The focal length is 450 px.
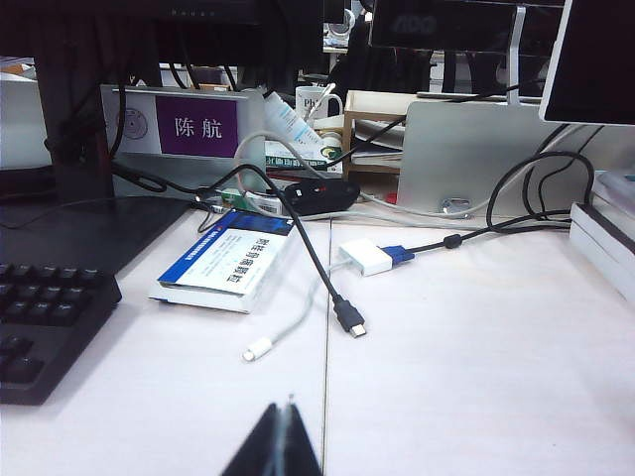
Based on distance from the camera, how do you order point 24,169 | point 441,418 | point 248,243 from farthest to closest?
point 24,169, point 248,243, point 441,418

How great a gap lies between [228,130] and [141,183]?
6.07 inches

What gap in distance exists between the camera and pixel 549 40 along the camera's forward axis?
73.7cm

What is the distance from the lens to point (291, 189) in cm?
67.4

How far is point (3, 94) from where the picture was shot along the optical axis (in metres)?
0.626

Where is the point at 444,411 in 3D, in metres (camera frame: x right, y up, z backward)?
(0.091, -0.131, -0.344)

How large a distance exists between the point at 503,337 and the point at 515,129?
1.072 feet

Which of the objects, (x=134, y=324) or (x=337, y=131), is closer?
(x=134, y=324)

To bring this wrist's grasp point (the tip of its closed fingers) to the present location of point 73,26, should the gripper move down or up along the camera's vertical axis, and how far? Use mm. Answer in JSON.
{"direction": "up", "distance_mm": 279}

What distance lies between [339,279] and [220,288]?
0.136 metres

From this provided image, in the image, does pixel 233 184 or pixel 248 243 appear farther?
pixel 233 184

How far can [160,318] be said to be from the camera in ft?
1.441

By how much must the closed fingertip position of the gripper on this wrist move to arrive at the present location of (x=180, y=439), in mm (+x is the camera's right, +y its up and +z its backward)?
(-92, -102, -220)

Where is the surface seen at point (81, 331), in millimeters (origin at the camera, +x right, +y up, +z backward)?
(-209, -79, -389)

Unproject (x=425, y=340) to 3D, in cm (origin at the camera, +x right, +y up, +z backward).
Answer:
(9.2, -9.4, -41.8)

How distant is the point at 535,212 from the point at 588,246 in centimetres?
10.6

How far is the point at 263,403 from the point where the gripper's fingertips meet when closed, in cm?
26.9

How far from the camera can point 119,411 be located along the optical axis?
0.337 m

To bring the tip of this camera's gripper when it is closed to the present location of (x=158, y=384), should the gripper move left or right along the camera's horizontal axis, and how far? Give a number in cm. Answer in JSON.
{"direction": "left", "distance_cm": 12.5}

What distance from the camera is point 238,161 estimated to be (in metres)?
0.641

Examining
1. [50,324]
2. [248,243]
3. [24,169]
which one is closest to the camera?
[50,324]

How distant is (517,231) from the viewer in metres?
0.634

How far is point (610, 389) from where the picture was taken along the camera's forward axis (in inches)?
14.46

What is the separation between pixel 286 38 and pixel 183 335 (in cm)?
49.8

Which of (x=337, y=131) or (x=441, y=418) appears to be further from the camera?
(x=337, y=131)

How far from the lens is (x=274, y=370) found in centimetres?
37.8

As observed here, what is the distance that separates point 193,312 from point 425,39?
0.581 meters
